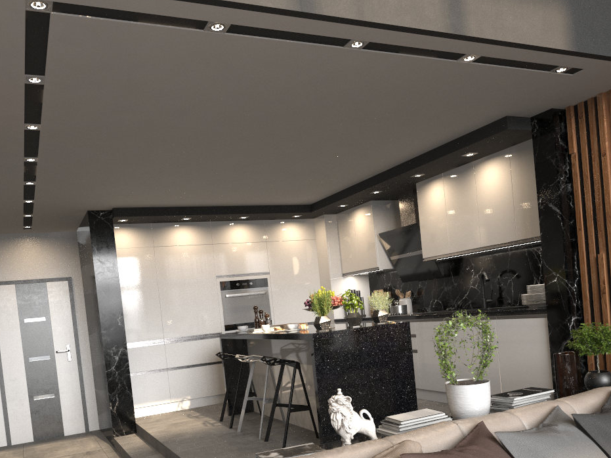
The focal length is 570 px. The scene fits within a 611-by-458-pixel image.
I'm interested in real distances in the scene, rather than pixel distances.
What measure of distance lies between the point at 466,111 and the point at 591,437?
2.73 m

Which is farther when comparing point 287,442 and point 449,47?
point 287,442

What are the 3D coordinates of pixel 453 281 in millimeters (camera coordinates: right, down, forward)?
(1644, 577, 6392)

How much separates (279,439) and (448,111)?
2.91 metres

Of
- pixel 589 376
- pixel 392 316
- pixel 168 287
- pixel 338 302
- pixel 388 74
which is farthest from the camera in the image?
pixel 168 287

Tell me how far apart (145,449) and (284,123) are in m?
3.37

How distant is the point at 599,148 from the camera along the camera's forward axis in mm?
4338

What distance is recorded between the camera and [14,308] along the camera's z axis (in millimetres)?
7102

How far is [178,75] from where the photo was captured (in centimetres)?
322

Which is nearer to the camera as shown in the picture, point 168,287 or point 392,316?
point 392,316

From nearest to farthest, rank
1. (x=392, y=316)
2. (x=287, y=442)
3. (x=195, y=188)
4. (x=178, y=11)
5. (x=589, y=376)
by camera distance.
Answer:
1. (x=178, y=11)
2. (x=589, y=376)
3. (x=287, y=442)
4. (x=195, y=188)
5. (x=392, y=316)

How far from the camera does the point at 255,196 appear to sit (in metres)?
6.62

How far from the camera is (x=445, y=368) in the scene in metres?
2.72

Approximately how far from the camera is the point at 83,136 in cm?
401

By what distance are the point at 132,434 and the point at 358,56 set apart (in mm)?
4846

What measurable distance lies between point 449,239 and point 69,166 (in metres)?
3.56

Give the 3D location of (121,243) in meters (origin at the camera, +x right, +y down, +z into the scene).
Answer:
(-2.17, 0.17, 6.81)

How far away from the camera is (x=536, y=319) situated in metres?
4.63

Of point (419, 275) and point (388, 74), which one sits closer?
point (388, 74)

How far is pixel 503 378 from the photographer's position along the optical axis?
4933mm

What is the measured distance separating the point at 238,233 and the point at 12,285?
290 centimetres

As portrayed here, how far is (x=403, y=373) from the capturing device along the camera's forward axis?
4542mm

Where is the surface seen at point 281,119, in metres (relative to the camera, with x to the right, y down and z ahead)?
(-0.16, -0.74, 4.11)
